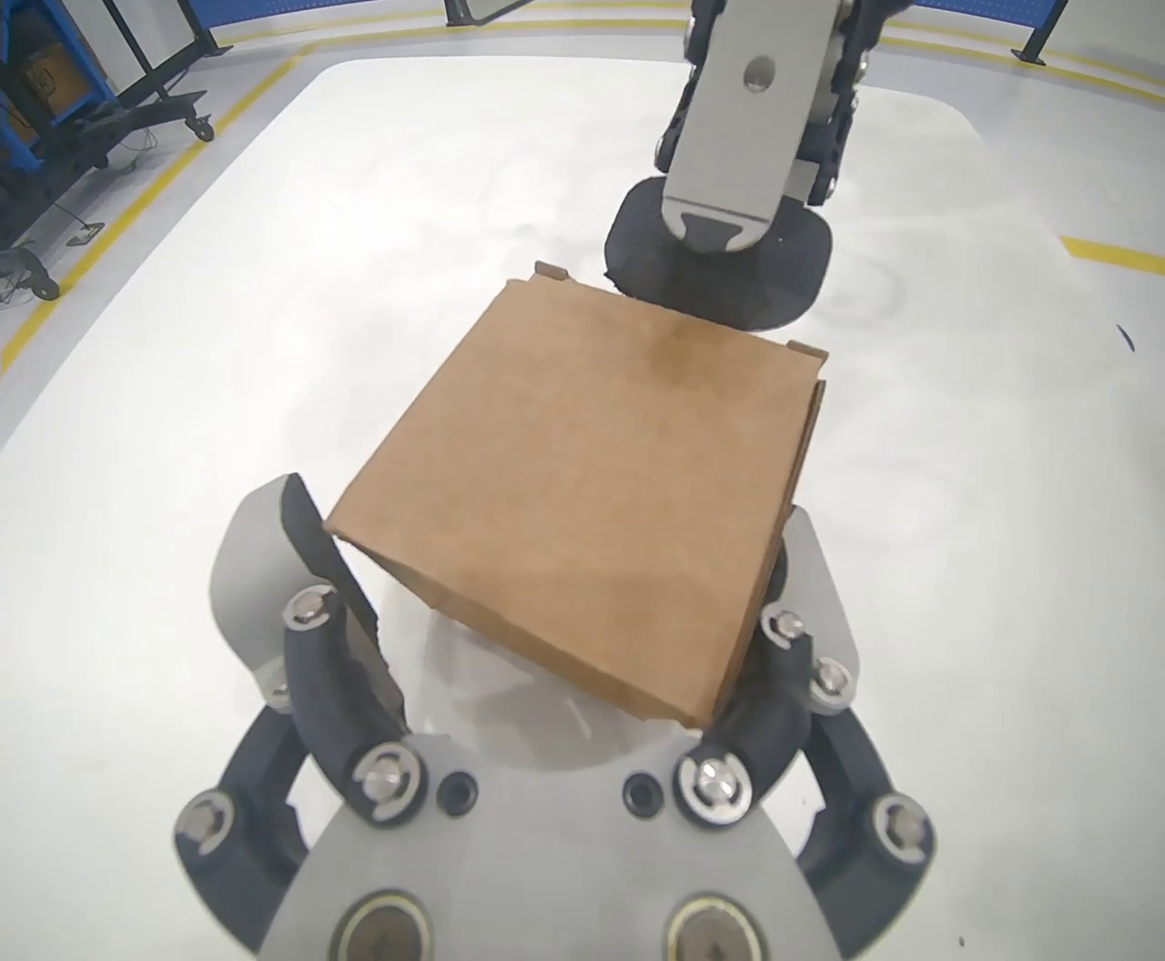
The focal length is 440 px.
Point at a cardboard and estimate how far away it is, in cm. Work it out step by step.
Position in the image: (588, 481)
Edges: (394, 428), (776, 548)
Size in pixels = √((776 − 394)² + (548 − 428)²) = 400 px
Physical size ≈ 8.7 cm
Distance from the camera = focal length × physical size / size in pixels = 440 × 8.7 / 400 = 9.6 cm
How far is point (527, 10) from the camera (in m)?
2.061
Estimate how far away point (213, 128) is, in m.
1.741
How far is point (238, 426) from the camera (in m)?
0.195
